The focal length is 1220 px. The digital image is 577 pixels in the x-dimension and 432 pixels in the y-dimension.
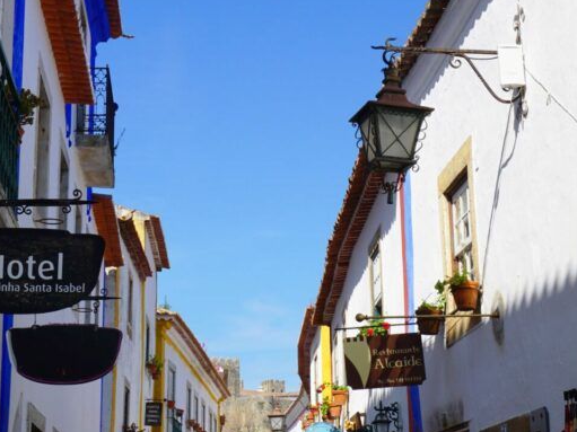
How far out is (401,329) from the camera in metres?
14.0

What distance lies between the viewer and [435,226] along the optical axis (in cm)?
1209

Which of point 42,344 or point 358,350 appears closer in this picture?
point 42,344

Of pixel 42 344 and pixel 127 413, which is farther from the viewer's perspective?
pixel 127 413

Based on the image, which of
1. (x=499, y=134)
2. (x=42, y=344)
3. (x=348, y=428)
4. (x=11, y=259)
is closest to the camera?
(x=11, y=259)

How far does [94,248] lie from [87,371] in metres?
1.64

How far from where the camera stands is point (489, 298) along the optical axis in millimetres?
10147

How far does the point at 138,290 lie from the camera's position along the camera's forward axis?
25.8 m

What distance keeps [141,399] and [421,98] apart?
1585 centimetres

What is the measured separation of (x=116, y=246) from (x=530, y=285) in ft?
36.3

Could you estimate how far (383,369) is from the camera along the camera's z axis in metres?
11.5

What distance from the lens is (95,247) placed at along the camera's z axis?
19.7ft

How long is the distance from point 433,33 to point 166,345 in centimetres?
2143

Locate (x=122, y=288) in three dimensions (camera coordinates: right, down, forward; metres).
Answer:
(-3.06, 1.33, 22.39)

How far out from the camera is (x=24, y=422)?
11013mm

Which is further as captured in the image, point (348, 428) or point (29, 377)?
point (348, 428)

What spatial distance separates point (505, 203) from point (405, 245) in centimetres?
374

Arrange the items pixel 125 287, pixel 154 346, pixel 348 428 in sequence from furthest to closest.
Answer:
pixel 154 346 → pixel 125 287 → pixel 348 428

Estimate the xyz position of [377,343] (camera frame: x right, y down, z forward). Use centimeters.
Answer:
(84, 121, 1153)

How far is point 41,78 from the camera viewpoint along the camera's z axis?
1222cm

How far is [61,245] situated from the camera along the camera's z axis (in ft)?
19.8

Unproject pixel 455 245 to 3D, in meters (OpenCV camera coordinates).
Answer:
(1.58, 0.28, 11.51)

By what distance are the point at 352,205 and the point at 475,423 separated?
6.06m
